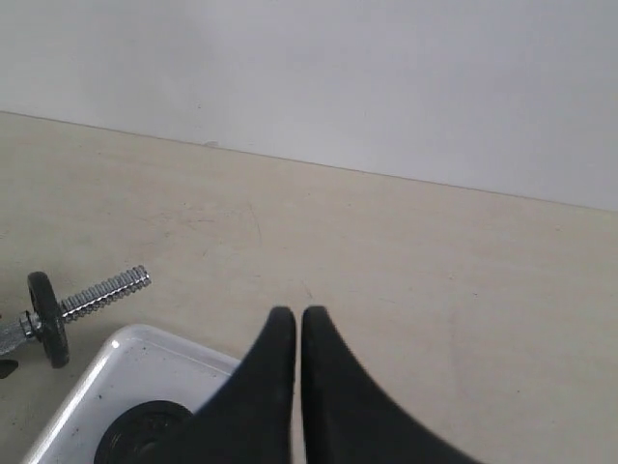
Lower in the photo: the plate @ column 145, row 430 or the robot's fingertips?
The plate @ column 145, row 430
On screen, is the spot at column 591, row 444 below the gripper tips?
Yes
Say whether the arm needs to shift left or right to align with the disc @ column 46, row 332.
Left
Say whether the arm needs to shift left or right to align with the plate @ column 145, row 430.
Left
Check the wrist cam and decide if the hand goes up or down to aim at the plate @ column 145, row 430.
Down
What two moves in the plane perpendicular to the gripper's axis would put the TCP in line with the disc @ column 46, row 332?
20.9 cm to the left, then 15.7 cm down
